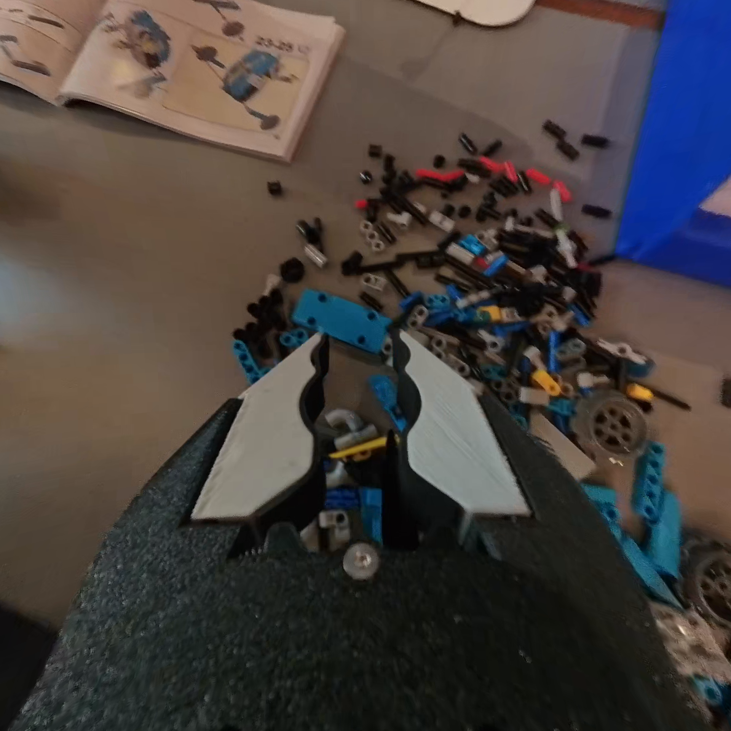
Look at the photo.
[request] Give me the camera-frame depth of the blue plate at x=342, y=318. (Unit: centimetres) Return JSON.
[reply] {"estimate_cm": 18.2}
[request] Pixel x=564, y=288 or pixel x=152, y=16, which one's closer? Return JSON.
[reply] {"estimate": "pixel x=564, y=288"}
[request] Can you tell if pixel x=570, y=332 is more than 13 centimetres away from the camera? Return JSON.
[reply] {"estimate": true}
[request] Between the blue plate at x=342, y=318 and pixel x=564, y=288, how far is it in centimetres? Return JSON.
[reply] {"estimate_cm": 13.5}
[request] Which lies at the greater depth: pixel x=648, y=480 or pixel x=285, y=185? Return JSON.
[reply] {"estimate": "pixel x=285, y=185"}
